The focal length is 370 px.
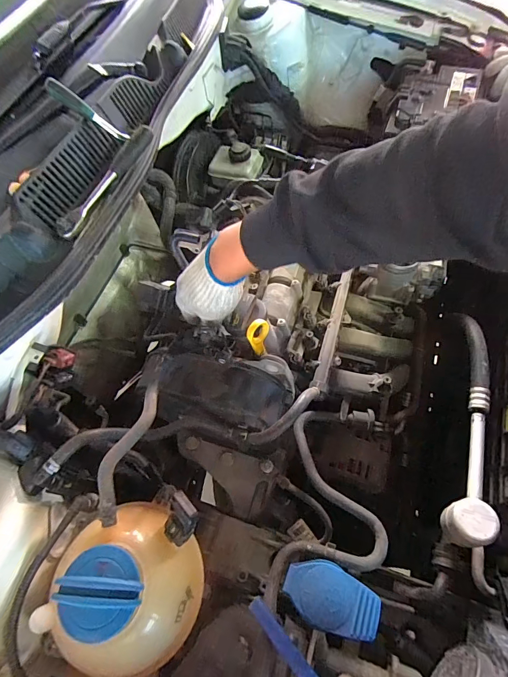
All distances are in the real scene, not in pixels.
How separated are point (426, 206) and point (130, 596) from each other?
17.13 inches

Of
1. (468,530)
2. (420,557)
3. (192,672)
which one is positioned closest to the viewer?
(192,672)

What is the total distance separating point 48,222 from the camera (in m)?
0.501

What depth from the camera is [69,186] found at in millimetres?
524

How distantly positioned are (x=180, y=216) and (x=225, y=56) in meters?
0.352

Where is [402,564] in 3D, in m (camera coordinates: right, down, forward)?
(0.349, 0.533, 0.872)

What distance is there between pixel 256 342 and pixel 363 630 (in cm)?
33.7

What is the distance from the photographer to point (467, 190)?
0.282 metres

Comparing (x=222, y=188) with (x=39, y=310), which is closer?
(x=39, y=310)

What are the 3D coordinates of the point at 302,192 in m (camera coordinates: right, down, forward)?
(0.046, -0.138, 0.350)

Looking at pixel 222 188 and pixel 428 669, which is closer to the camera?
pixel 428 669

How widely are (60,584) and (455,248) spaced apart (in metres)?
0.474

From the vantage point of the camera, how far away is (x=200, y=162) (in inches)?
34.17

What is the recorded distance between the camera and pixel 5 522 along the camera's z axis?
1.332 feet

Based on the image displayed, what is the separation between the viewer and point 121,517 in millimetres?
403

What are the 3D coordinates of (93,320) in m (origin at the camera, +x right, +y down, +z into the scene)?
(-0.356, -0.040, 0.818)

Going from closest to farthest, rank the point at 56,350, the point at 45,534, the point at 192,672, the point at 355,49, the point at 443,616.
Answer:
1. the point at 192,672
2. the point at 45,534
3. the point at 56,350
4. the point at 443,616
5. the point at 355,49

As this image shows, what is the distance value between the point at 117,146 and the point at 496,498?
0.797 metres

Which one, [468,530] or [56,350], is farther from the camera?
[56,350]

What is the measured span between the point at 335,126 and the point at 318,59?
15.8 cm

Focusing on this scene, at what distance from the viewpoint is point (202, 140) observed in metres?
0.879

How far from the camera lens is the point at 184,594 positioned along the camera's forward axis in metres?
0.389

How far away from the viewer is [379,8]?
88.8 cm
